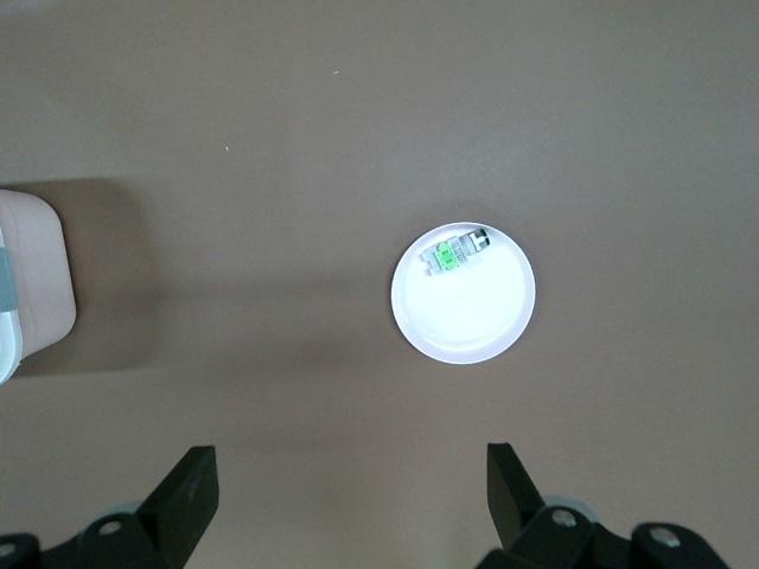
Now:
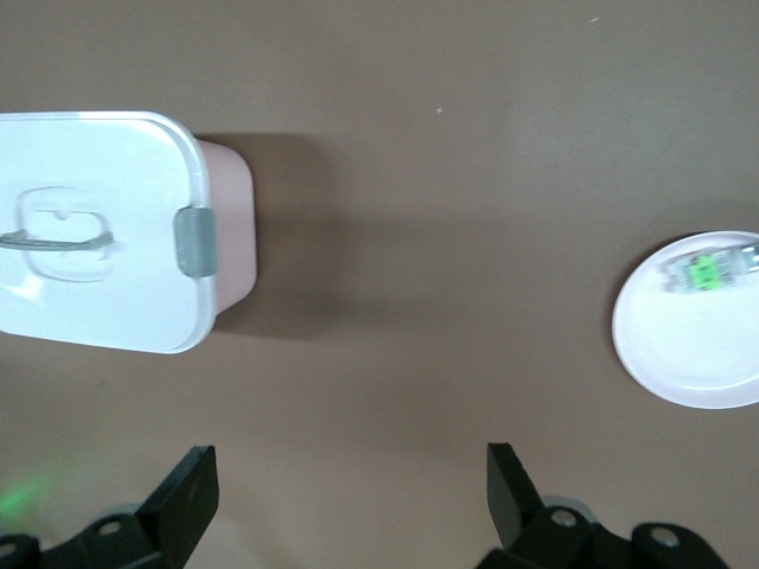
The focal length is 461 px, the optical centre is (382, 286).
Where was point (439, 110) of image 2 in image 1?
[227, 148]
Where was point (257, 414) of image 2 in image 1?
[95, 451]
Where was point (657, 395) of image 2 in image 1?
[437, 359]
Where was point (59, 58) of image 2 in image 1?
out of view
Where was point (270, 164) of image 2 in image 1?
[78, 206]
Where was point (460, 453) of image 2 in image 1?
[294, 446]
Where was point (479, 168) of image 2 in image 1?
[268, 193]
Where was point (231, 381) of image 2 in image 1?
[63, 423]
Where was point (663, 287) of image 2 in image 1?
[425, 272]
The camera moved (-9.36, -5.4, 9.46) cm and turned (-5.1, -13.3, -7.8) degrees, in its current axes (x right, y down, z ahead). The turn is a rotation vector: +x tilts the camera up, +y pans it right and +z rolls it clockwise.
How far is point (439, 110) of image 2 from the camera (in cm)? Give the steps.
In image 1: (227, 148)
Lens distortion: small
With the camera's turn undone = (227, 148) rotated by (5.1, 13.3, 7.8) degrees = (358, 97)
Disparity in x = 358 - 439 = -81 px
Pixels from centre = 358 - 382 = -24 px
Depth = (focal length × move right - pixels from centre × move ahead) / disparity = (461 × (-9.36) - (-24) × 9.46) / (-81) = (-4314.96 - (-227.04)) / (-81) = -4087.92 / (-81) = 50.5 cm
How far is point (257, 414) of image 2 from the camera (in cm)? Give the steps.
In image 1: (95, 451)
Lens distortion: small
With the camera's turn undone = (95, 451) rotated by (5.1, 13.3, 7.8) degrees = (217, 363)
Disparity in y = 363 - 414 = -51 px
Pixels from centre = 363 - 286 = 77 px
Depth = (focal length × move down - pixels from centre × move ahead) / disparity = (461 × (-5.4) - 77 × 9.46) / (-51) = (-2489.4 - 728.42) / (-51) = -3217.82 / (-51) = 63.1 cm
